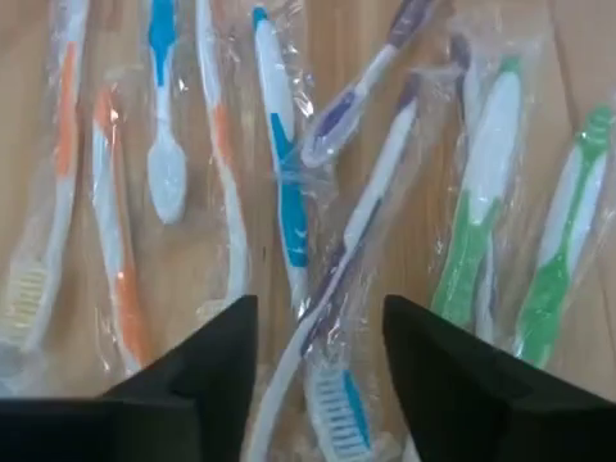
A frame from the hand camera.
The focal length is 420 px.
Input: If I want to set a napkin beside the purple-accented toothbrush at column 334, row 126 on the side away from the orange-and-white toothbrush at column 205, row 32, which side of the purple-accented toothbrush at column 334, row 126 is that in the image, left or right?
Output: right
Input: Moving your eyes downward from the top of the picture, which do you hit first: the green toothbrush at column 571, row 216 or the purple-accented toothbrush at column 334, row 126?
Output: the purple-accented toothbrush
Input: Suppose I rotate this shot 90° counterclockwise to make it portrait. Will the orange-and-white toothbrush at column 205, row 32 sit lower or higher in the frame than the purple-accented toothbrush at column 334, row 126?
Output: lower
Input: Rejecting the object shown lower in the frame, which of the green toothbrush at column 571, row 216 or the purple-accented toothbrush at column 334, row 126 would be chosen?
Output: the purple-accented toothbrush
